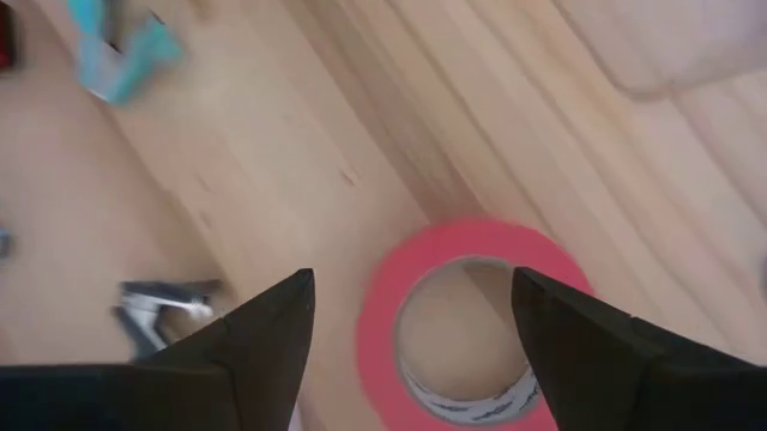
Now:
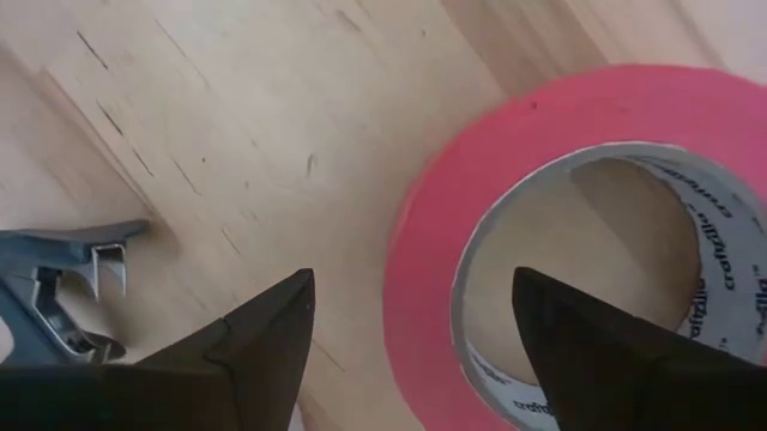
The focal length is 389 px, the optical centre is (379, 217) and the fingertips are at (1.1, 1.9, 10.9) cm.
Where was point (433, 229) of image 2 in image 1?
[386, 290]
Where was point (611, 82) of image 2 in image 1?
[485, 224]
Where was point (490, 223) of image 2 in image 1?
[418, 289]
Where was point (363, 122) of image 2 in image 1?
[351, 234]
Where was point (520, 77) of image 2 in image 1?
[439, 214]
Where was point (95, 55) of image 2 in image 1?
[203, 184]
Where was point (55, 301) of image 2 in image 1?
[161, 327]
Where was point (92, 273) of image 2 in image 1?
[197, 309]
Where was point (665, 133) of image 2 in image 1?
[507, 255]
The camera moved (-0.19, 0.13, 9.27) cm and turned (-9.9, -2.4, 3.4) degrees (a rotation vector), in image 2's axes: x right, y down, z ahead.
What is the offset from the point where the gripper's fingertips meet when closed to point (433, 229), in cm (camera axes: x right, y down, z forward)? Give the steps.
In image 1: (386, 290)
Lens distortion: small
With the camera's turn undone = (386, 290) rotated by (9.9, 2.4, -3.4) degrees = (404, 221)
Shift in x = 404 - 433 = -29 px
Pixels from centre = 404 - 379 = 25 px
Depth = (focal length * move right - pixels from centre * move ahead) / shift = (389 * (-0.19) - 25 * 9.27) / (-29) = (-73.91 - 231.75) / (-29) = -305.66 / (-29) = 10.5 cm
Right of the camera = (x - centre x) * depth / focal length = (433 - 379) * 10.5 / 389 = 1.5 cm
Down from the camera = (y - centre y) * depth / focal length = (229 - 217) * 10.5 / 389 = 0.3 cm
Offset = (right, down, depth) - fingertips = (1.5, 0.3, 10.5) - (1.1, 1.9, 10.9) = (0.4, -1.6, -0.4) cm
Between the fingers? maybe
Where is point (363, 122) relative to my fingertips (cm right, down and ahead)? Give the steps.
In image 1: (351, 234)
Lens distortion: small
With the camera's turn undone = (351, 234) rotated by (9.9, 2.4, -3.4) degrees = (366, 168)
Shift in y = 168 - 122 = 46 px
Pixels from centre = 168 - 217 = -49 px
Depth = (focal length * move down - pixels from centre * move ahead) / shift = (389 * 0.13 - (-49) * 9.27) / 46 = (50.57 - (-454.23)) / 46 = 504.8 / 46 = 11.0 cm
Right of the camera = (x - centre x) * depth / focal length = (363 - 379) * 11.0 / 389 = -0.5 cm
Down from the camera = (y - centre y) * depth / focal length = (122 - 217) * 11.0 / 389 = -2.7 cm
Offset = (right, down, depth) - fingertips = (-0.5, -2.7, 11.0) - (1.1, 1.9, 10.9) = (-1.6, -4.6, 0.1) cm
Between the fingers? no
